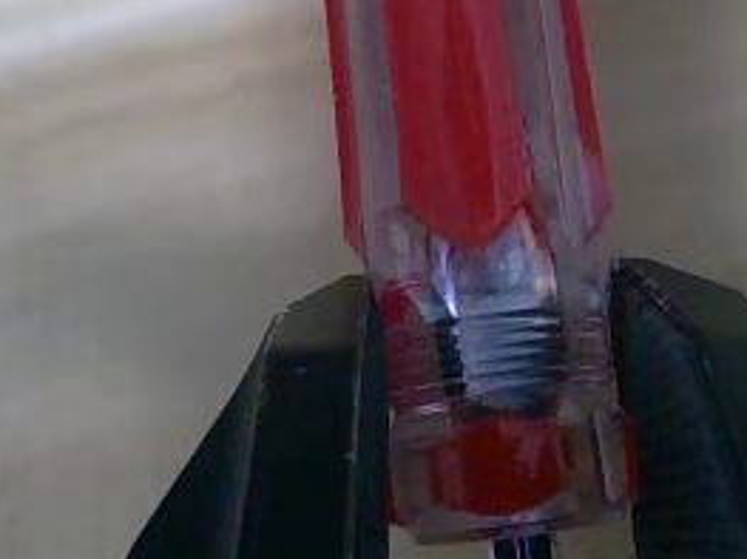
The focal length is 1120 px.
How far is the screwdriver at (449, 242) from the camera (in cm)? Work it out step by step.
True size ~ 2.1 cm
Edges: (355, 251), (601, 228)
Size in the image = sqrt((601 - 355)**2 + (251 - 228)**2) = 247 px
Depth = focal length * true size / size in the image = 1120 * 2.1 / 247 = 9.5 cm
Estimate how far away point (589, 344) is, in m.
0.090
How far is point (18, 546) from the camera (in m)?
0.112
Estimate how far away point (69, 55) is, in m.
0.120
